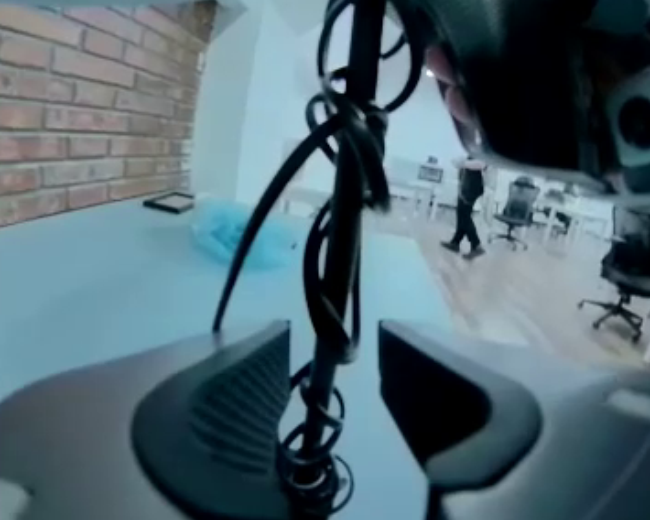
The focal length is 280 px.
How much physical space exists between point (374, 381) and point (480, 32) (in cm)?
31.0

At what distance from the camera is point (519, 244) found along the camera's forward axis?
13.207 feet

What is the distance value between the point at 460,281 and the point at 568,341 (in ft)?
3.501

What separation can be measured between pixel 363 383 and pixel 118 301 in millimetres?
311

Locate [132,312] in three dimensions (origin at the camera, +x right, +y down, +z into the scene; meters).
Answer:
(-0.233, 0.074, 0.307)

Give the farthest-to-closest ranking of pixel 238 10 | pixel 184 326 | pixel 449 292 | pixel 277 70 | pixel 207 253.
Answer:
1. pixel 449 292
2. pixel 277 70
3. pixel 238 10
4. pixel 207 253
5. pixel 184 326

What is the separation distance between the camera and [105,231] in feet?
1.529

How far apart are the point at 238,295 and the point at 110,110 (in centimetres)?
55.9

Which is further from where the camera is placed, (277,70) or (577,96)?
(277,70)

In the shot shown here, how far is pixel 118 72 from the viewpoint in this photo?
463mm

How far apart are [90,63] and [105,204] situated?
34.4cm

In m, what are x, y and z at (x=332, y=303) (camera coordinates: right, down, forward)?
(0.003, 0.017, 0.112)

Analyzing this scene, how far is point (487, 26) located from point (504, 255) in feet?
13.342

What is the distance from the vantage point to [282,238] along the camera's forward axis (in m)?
0.544

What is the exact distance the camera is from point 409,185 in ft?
9.654

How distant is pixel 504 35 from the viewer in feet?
0.218

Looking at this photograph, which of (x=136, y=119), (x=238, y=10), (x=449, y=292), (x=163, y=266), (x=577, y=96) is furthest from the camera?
(x=449, y=292)

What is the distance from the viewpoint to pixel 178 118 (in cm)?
74.1

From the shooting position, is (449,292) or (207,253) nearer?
(207,253)

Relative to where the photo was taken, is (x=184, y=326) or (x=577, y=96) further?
(x=184, y=326)

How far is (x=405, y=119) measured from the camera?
3.795 meters

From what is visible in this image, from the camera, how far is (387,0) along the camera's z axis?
0.198ft

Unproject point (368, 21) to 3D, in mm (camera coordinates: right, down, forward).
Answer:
(17, -88, 77)
